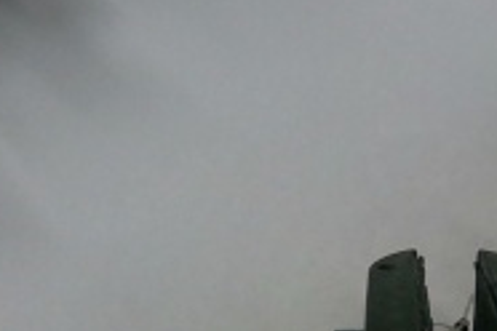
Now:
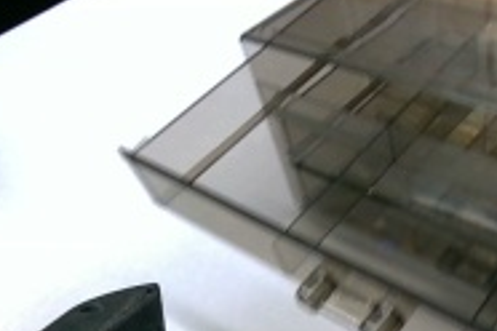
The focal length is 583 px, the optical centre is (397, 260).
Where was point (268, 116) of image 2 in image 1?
out of view
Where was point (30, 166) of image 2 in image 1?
out of view
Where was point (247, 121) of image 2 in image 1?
out of view
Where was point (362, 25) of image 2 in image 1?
out of view
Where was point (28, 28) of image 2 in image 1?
out of view
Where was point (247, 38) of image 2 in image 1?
out of view
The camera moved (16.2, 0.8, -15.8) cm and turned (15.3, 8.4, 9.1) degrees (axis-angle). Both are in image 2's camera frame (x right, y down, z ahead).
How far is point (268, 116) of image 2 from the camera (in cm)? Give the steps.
In image 1: out of view, so can't triangulate
Depth: about 26.7 cm
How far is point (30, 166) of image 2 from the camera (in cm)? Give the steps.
In image 1: out of view, so can't triangulate
Depth: about 38.9 cm
